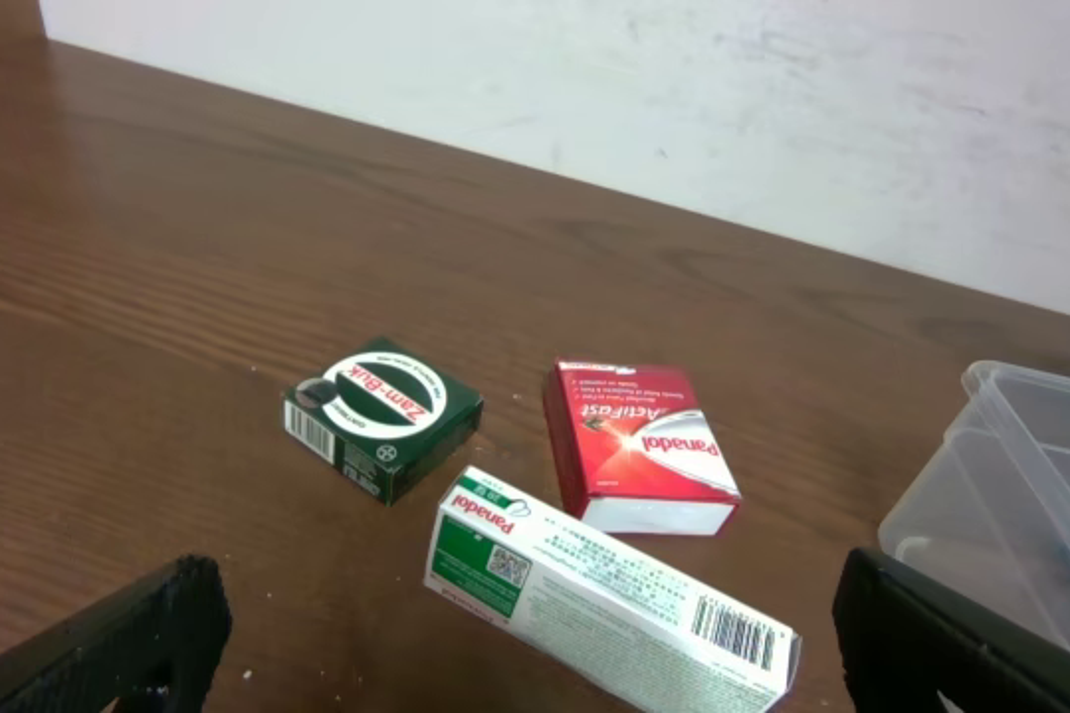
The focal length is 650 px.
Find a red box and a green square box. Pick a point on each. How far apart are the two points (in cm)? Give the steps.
Red box: pixel (641, 464), depth ~ 28.2 cm
Green square box: pixel (381, 414), depth ~ 27.9 cm
Difference in the image plane ~ 11.5 cm
Depth difference = 28.2 - 27.9 = 0.3 cm
Straight-line distance = sqrt(difference in the image plane**2 + depth difference**2) = sqrt(11.5**2 + 0.3**2) = 11.5 cm
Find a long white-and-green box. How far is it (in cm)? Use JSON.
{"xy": [654, 634], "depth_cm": 20.0}
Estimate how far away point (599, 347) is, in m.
0.394
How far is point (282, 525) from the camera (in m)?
0.257
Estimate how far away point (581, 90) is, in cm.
54.1
